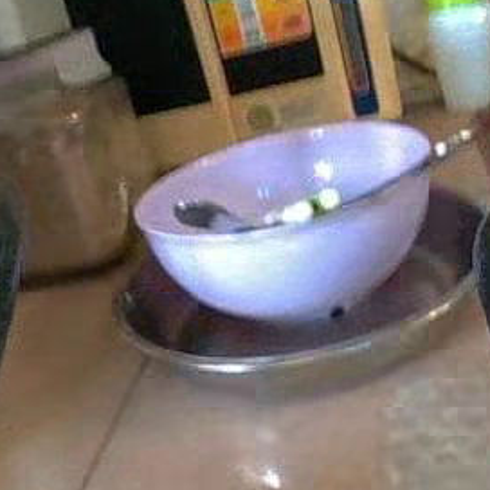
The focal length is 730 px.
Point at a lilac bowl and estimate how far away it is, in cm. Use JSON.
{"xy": [292, 272], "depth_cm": 30.3}
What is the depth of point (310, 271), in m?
0.303
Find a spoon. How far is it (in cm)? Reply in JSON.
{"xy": [211, 215], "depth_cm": 40.1}
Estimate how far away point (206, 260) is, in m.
0.307
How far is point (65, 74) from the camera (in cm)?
43.7
